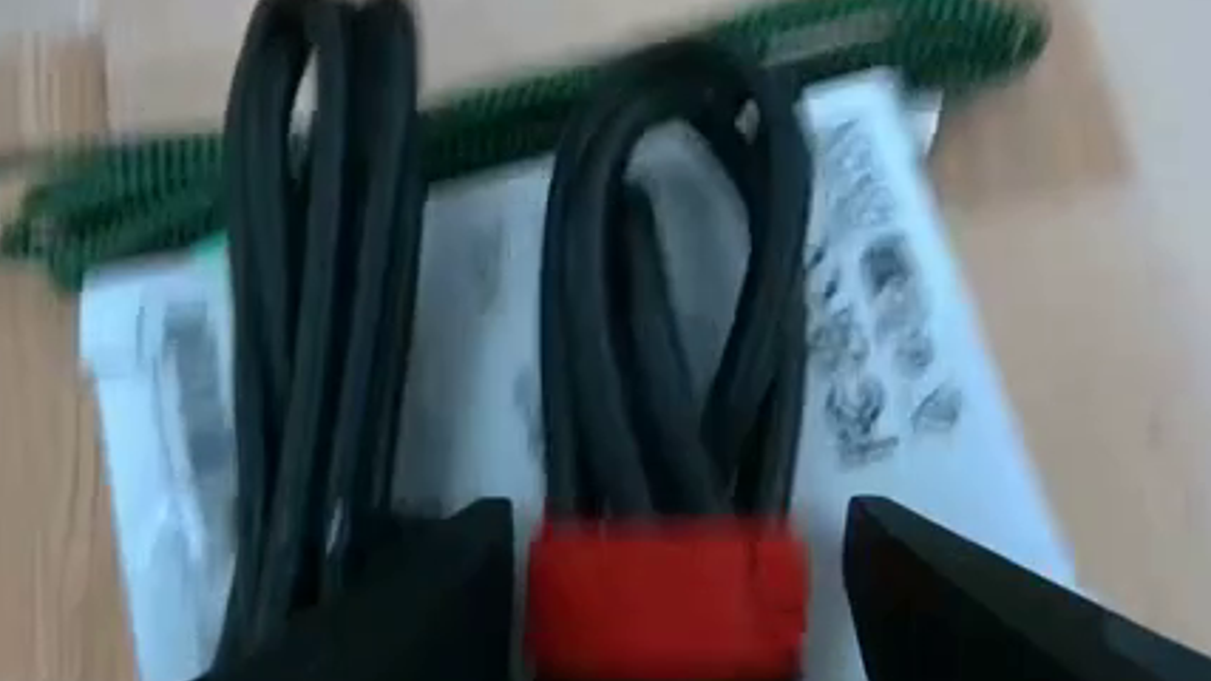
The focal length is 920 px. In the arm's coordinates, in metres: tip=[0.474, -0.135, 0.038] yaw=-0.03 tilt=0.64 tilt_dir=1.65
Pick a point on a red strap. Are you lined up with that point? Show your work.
Red strap: pixel (665, 597)
Going straight down, the gripper lands at: (689, 540)
Error right in the image ≈ -0.003 m
Error up in the image ≈ -0.007 m
Image right, in the arm's axes = (cos(yaw), sin(yaw)) = (cos(-0.03), sin(-0.03)) = (1.000, -0.030)
Image up, in the arm's axes = (-sin(yaw), cos(yaw)) = (0.030, 1.000)
Move = error right × image right + error up × image up = -0.003 × (1.000, -0.030) + (-0.007) × (0.030, 1.000) = (-0.003, -0.007) m
Target = tip + move = (0.474, -0.135) + (-0.003, -0.007) = (0.471, -0.142) m
Length of the move = √((-0.003)² + (-0.007)²) = 0.008 m
Lined up (within 0.02 m)? 0.008 < 0.02, so yes
